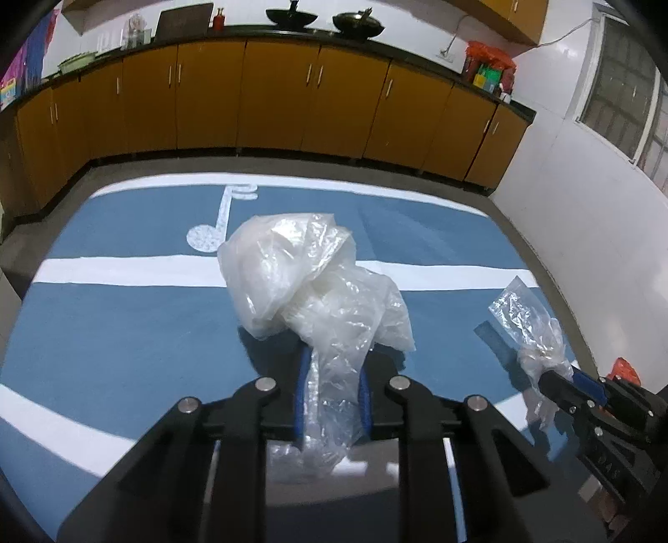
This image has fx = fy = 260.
Query: distance camera the spot at [498, 83]
[cm]
Result: It's about 123.1 cm away.
Query: How much extra distance from the camera does the spot at [183, 122] have compared with the spot at [449, 308] (cm)?
Result: 88.5 cm farther.
Query: From where the camera is, is the spot at [355, 140] the more distant one compared to the spot at [245, 337]? Yes or no?
Result: yes
